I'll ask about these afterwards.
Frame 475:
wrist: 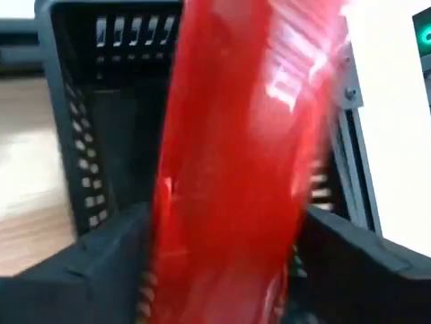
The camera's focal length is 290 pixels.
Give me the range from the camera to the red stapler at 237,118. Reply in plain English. The red stapler at 237,118 sits about 8.1 centimeters away.
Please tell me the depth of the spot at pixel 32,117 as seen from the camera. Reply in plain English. About 12.9 centimeters.
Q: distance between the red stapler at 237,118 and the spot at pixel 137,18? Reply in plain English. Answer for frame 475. I get 6.2 centimeters.
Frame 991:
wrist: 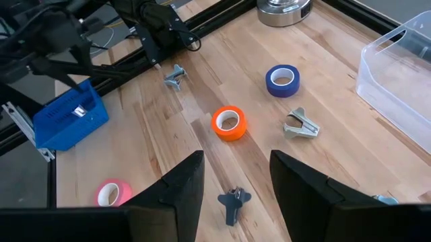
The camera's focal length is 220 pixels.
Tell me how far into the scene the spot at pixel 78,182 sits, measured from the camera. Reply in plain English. Close to 45.0 centimeters.
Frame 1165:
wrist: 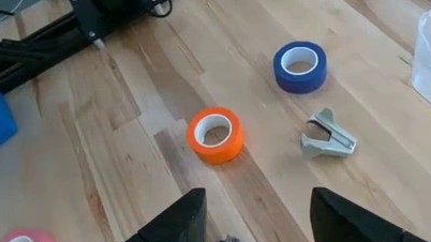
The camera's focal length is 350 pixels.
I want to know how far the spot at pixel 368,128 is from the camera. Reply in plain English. The spot at pixel 368,128 sits about 36.9 centimeters away.
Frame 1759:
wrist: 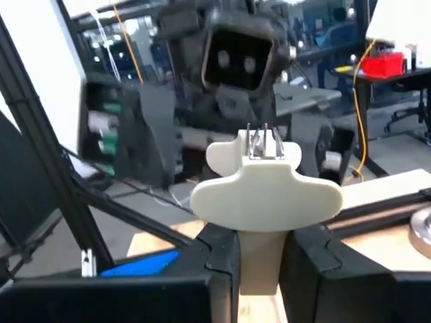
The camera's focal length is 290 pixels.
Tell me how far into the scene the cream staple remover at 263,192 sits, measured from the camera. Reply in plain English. About 7.3 centimeters from the camera.
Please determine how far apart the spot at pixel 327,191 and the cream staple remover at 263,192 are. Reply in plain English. Best guess: 1.6 centimeters.
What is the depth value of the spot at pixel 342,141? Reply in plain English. Around 21.2 centimeters.
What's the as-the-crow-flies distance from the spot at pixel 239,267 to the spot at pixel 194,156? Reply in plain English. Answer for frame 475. Roughly 3.6 centimeters in a straight line.
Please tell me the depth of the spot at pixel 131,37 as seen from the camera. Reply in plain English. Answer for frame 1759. Looks like 328.5 centimeters.
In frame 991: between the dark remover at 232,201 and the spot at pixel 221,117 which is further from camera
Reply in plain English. The spot at pixel 221,117 is farther.
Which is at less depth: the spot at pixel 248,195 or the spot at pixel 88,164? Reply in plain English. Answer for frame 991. The spot at pixel 248,195 sits closer.
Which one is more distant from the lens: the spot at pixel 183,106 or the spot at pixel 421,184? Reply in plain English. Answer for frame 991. The spot at pixel 183,106 is further.
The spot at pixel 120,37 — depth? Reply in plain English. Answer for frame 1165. 55.9 centimeters.
